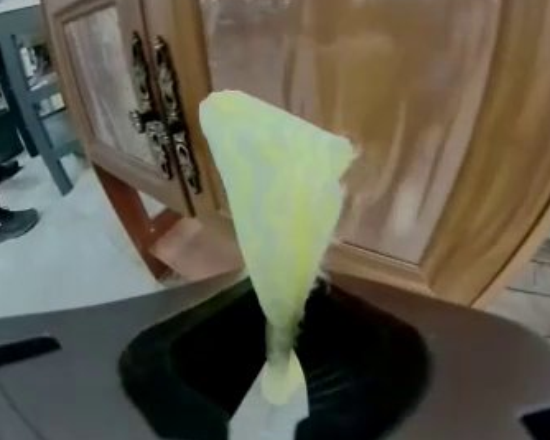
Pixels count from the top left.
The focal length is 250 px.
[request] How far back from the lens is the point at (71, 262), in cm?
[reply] Around 70.6 cm
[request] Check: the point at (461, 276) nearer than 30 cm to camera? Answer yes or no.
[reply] Yes
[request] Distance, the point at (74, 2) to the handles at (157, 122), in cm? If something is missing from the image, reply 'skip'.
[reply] Around 18.4 cm
